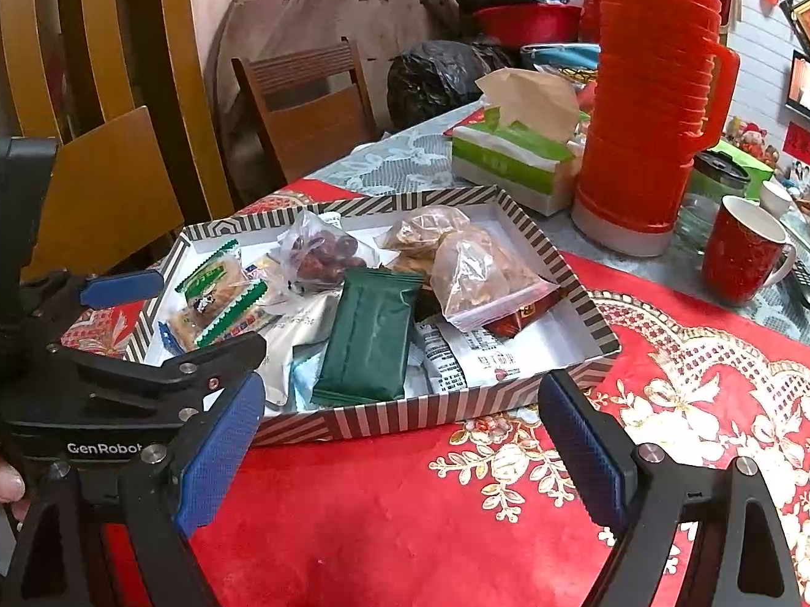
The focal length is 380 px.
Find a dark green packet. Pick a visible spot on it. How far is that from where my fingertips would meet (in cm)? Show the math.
Where the fingertips would meet: at (398, 375), depth ≈ 12.9 cm
Dark green packet: at (363, 366), depth ≈ 21.2 cm
Forward = object depth − fingertip depth = 21.2 − 12.9 = 8.3 cm
Right of the fingertips ≈ -1.9 cm
Down from the fingertips ≈ 1.8 cm
Distance = √(forward² + right² + down²) = √(8.3² + (-1.9)² + 1.8²) = 8.7 cm
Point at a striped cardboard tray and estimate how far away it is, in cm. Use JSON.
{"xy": [592, 344], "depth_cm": 22.9}
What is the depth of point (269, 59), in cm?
73.8
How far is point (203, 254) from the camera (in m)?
0.36
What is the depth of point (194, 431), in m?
0.08
